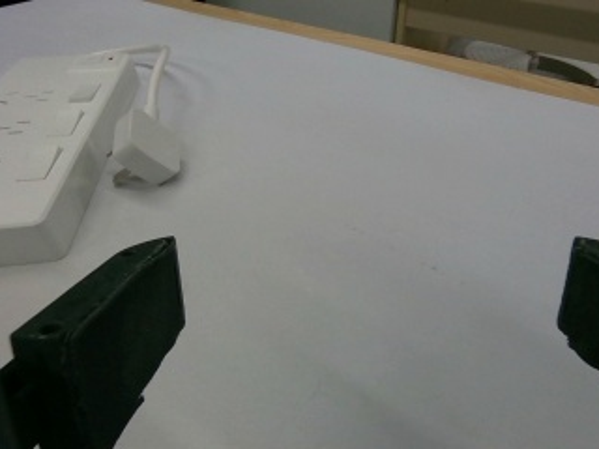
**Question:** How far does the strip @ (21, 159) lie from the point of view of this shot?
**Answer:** 23.3 centimetres

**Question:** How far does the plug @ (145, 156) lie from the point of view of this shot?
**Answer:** 23.1 centimetres

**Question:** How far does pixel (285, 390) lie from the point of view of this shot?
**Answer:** 15.3 centimetres

